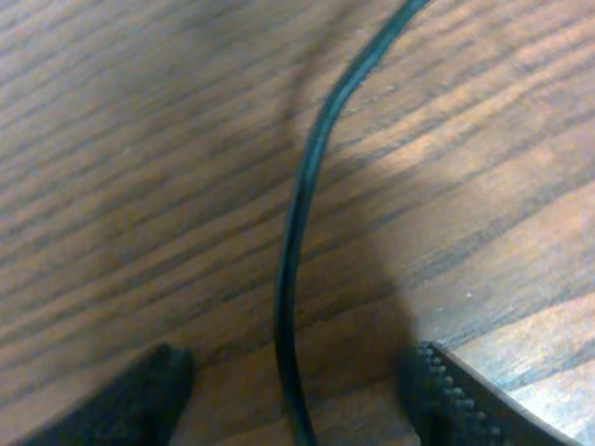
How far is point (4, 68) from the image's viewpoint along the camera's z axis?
11.0 cm

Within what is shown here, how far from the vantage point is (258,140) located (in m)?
0.10

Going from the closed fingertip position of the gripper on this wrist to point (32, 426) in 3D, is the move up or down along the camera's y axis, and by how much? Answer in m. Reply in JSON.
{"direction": "down", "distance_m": 0.017}

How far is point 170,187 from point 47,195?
3.3 cm

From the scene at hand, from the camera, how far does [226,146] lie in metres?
0.10

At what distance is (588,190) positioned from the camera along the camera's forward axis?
0.10m

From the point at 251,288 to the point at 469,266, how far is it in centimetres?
5.5

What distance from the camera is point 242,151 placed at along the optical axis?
10.5 centimetres

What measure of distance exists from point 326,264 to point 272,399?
0.04 metres

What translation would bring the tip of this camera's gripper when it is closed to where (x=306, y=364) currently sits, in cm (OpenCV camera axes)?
(0.3, 0.1, 0.4)

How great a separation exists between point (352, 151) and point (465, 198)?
31 millimetres

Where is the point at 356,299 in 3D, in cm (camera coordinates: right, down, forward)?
(1.5, 1.9, 10.0)

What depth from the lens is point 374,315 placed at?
10.0 centimetres

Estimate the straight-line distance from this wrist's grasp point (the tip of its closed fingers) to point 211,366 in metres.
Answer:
0.02

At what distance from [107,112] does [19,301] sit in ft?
0.18

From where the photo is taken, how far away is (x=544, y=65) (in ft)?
0.34

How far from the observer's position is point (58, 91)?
0.11 m

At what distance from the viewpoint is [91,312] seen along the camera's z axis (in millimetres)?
102

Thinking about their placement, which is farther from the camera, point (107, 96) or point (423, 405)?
point (107, 96)

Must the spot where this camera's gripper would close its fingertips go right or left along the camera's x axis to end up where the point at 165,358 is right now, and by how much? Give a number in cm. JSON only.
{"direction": "left", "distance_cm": 2.7}

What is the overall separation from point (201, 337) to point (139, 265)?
2.4 centimetres

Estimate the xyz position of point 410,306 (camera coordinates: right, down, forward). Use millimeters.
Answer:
(28, 21, 100)

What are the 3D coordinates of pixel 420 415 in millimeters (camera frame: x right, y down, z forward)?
(27, 42, 87)
